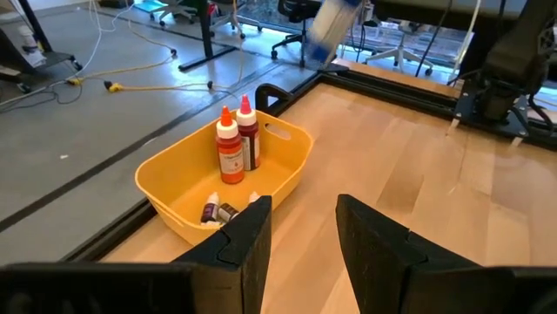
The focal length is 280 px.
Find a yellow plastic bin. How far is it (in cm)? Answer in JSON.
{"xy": [178, 174], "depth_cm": 38.1}
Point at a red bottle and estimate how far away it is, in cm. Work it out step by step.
Location: (229, 139)
Edge pixels: (217, 146), (241, 143)
Apparent size = √((241 - 217)² + (146 - 143)²) = 24 px
Real size ≈ 3.2 cm
Distance from the camera = focal length · real size / apparent size = 280 · 3.2 / 24 = 37.3 cm
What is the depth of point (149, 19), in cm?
405.6
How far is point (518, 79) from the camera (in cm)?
46.6
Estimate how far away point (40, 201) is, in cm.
149.3
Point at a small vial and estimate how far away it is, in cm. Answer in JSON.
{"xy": [224, 210], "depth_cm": 36.4}
